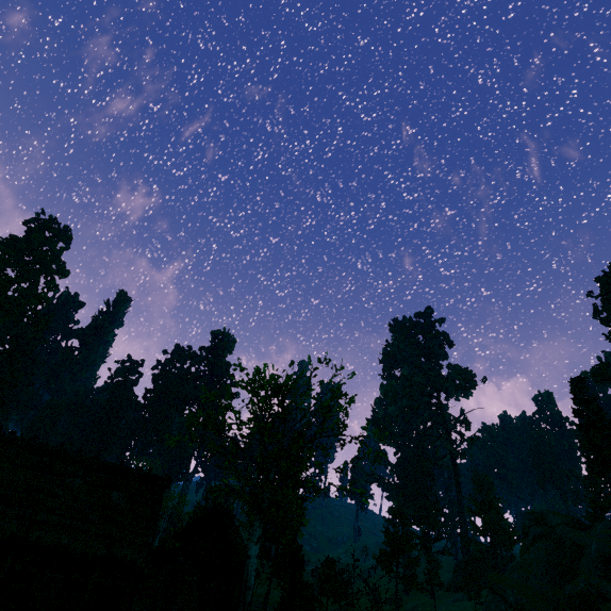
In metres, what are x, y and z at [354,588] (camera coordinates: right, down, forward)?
(9.46, 54.39, 64.57)

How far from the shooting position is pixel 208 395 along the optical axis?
21.0m

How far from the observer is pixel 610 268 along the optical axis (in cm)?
6205

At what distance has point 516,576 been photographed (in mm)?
33087

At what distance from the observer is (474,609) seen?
1624 inches

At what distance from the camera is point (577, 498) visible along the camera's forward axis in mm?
70651

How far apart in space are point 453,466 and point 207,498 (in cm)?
4941

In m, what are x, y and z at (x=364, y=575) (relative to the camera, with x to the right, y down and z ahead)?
(12.31, 56.55, 70.39)

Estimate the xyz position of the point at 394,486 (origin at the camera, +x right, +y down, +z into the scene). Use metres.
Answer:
(19.18, 39.43, 73.31)

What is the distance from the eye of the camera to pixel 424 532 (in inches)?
2416

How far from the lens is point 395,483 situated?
2980 inches

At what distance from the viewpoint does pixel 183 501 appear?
62.1 m

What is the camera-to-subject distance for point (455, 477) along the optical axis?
229 ft
